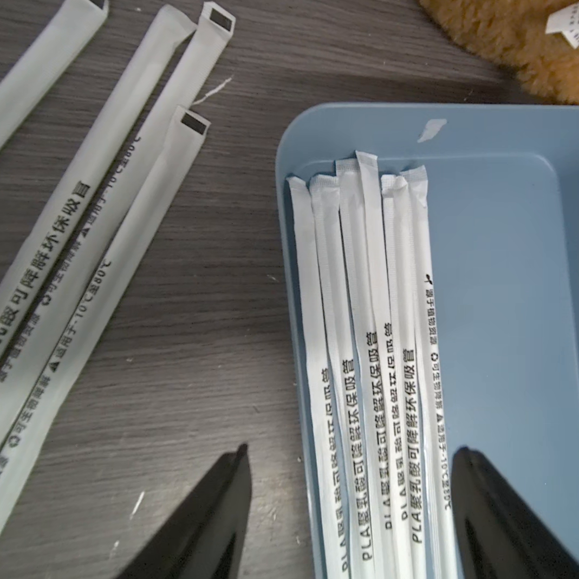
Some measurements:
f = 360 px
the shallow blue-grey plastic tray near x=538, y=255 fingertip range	17.5 cm.
